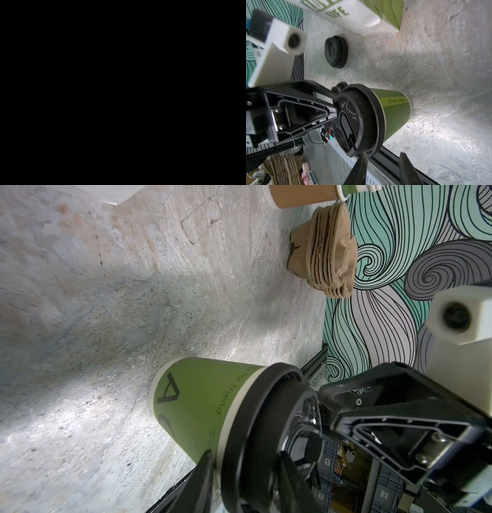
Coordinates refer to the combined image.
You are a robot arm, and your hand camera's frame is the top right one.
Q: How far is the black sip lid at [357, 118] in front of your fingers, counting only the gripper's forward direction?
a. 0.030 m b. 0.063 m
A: a.
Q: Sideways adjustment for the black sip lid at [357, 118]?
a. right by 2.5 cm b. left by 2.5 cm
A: b.
